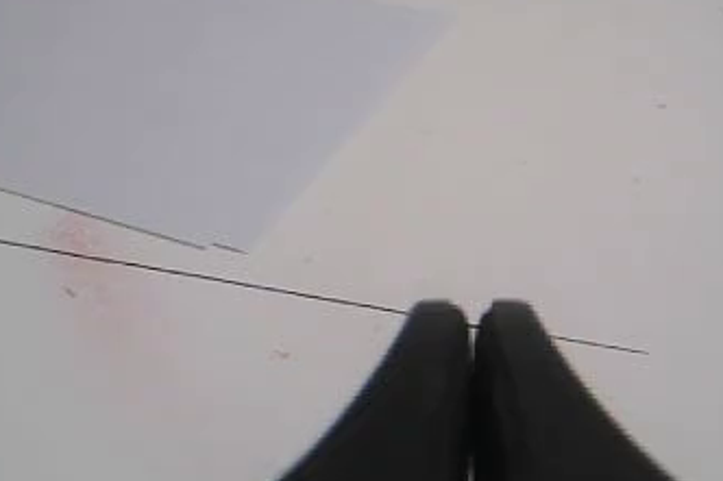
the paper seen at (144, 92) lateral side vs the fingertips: Left.
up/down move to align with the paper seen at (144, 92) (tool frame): Down by 8.1 centimeters.
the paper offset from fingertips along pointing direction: 37.4 centimeters.
